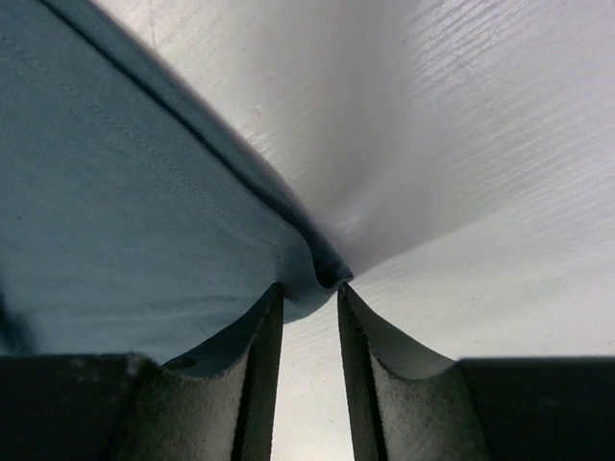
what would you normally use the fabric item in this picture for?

it looks like a plain folded cloth, which would usually be used for wiping or drying things.

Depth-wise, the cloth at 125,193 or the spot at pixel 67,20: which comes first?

It's the spot at pixel 67,20.

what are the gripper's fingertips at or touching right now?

the corner of the dark bluish cloth

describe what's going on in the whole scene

a dark blue-grey piece of fabric with stitched edges lies on a smooth, pale surface, coming in from the left. two dark gripper fingers reach up from the bottom, with their tips at the fabric's corner. the rest of the surface on the right is empty, with soft shadows and reflections on it.

